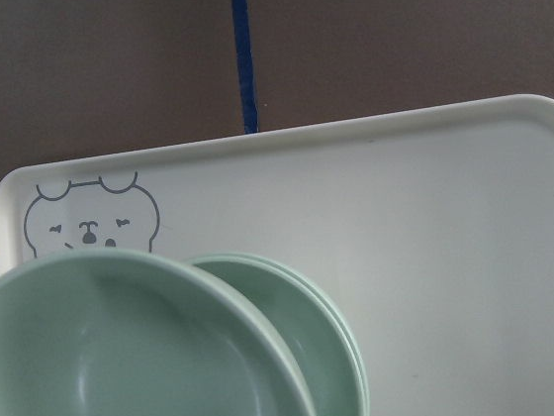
From this vantage point, how far off is pixel (388, 402), in inches?
Answer: 10.2 inches
Can you measure pixel (18, 90) to pixel (116, 157), in inches?
Answer: 4.2 inches
What's the z-distance of pixel (389, 126) from the camera, in inches?
Answer: 10.1 inches
which is deeper pixel (363, 82) or pixel (116, 157)
Answer: pixel (116, 157)
